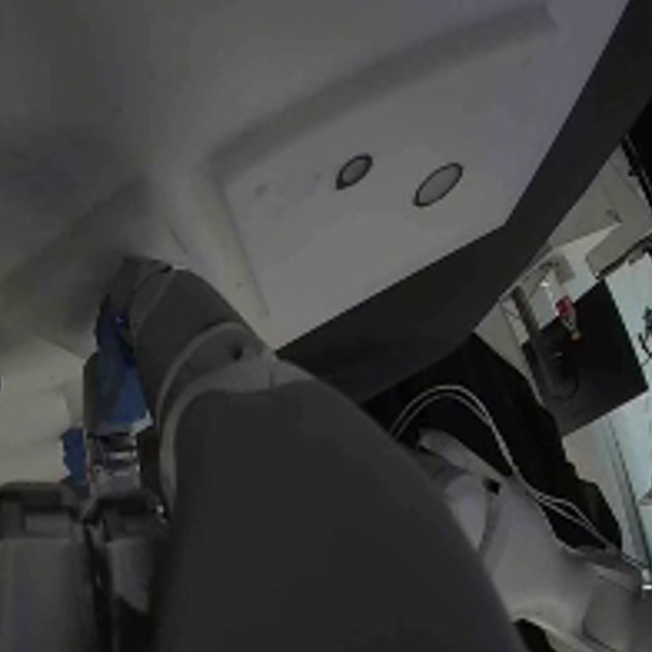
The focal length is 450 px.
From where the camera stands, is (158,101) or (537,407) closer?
(158,101)

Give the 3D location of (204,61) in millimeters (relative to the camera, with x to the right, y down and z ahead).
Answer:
(-24, -48, 94)

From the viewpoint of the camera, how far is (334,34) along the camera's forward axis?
0.10 m

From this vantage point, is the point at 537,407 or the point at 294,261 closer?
the point at 294,261

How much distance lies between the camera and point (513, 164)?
0.21m

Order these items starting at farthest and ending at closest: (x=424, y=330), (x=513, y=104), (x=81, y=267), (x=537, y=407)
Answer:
(x=537, y=407), (x=424, y=330), (x=513, y=104), (x=81, y=267)

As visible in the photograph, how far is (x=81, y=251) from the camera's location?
11.1 cm

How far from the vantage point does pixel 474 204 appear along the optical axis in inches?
8.77

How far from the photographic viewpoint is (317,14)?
0.323 feet

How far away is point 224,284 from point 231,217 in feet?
0.10

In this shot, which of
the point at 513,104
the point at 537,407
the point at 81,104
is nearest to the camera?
the point at 81,104

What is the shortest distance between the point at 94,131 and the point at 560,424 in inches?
72.95

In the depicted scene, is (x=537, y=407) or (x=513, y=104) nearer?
(x=513, y=104)

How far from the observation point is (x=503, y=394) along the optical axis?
56.36 inches

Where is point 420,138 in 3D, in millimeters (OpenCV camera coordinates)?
(33, -51, 151)

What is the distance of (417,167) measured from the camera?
165 mm

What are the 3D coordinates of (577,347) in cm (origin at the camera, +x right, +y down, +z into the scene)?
(89.9, 2.1, 153.5)

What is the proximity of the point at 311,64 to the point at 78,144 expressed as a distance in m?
0.06

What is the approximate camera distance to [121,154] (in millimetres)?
98

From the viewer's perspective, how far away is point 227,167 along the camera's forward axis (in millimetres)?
123

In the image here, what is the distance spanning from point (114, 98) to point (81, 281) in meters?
0.05

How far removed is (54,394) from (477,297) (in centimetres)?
39.0
